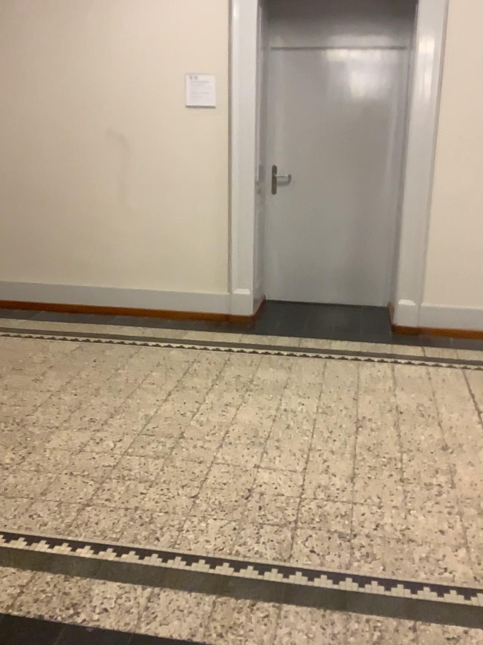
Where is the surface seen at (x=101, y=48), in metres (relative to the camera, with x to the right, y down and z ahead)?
(-0.98, -1.92, 4.62)

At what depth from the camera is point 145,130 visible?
4.72m

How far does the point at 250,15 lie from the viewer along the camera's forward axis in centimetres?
437

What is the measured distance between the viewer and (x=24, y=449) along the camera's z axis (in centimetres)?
302

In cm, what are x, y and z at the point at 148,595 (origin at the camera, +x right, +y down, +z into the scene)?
(-29, 84, 211)

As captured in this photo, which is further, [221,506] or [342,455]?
[342,455]

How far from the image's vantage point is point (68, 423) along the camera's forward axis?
10.8 ft

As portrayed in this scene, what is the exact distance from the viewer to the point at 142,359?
414 centimetres

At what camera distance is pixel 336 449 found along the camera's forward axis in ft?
10.0

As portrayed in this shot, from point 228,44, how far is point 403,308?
2.16 metres

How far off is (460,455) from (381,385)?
0.85m

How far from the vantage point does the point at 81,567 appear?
7.34 feet

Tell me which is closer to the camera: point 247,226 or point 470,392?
point 470,392

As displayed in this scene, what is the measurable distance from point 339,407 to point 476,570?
1.35 m

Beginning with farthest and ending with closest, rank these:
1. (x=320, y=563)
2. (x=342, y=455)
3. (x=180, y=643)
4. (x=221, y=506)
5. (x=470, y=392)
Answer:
(x=470, y=392)
(x=342, y=455)
(x=221, y=506)
(x=320, y=563)
(x=180, y=643)

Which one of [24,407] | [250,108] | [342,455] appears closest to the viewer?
[342,455]

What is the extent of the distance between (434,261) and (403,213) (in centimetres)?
40

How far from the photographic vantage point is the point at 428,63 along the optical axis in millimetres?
4256

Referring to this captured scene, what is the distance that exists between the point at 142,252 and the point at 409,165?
2009mm

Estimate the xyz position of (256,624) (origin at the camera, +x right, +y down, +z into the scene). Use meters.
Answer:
(0.04, 0.88, 2.00)

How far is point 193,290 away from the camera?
4976 mm

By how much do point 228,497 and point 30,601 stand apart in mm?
842

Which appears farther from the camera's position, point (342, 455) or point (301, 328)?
point (301, 328)
